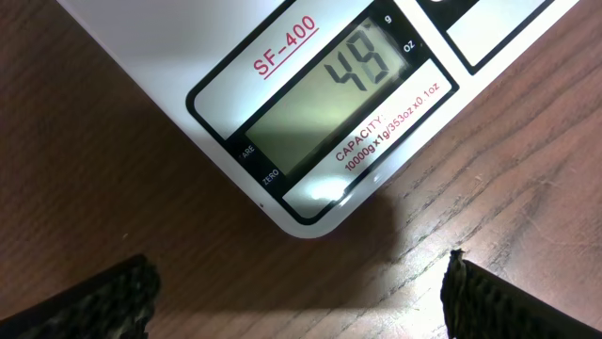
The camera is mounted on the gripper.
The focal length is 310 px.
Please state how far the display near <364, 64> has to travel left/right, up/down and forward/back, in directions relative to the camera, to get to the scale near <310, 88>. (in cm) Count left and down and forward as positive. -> (1.7, 0.8, -0.1)
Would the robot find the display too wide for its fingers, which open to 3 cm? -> No
